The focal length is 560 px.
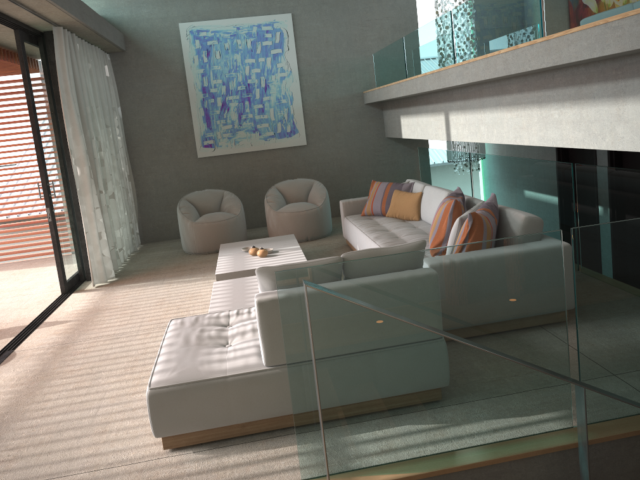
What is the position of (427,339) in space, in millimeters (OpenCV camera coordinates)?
(488, 451, 2590)

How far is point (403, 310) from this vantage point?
255 cm

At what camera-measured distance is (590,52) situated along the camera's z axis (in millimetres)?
3113

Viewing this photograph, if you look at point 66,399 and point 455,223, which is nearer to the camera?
point 66,399

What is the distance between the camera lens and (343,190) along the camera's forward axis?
9.11 m

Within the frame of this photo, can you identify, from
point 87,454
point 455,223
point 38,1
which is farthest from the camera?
point 38,1

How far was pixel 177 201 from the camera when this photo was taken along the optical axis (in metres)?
8.78

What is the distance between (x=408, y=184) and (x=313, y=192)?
5.89 feet

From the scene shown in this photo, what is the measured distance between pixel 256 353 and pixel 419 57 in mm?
4724

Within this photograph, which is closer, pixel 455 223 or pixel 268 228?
pixel 455 223

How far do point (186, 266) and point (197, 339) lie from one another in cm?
375

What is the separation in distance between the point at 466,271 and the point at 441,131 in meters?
4.25

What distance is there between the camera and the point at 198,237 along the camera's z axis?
7.48 metres

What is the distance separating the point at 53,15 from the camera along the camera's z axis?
18.1ft

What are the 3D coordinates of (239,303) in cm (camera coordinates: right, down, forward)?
(-63, 50, 446)

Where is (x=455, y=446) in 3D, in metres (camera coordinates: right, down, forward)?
(0.63, 0.97, 2.72)

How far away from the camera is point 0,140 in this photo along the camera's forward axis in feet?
27.2

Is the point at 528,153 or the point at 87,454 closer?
the point at 87,454

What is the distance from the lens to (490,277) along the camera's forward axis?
2.58 m

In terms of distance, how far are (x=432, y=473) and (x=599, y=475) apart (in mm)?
822

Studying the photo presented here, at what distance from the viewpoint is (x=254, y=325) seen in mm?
3473

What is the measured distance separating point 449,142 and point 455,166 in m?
1.32

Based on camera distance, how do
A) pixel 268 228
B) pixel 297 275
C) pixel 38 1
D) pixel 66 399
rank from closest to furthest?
1. pixel 297 275
2. pixel 66 399
3. pixel 38 1
4. pixel 268 228
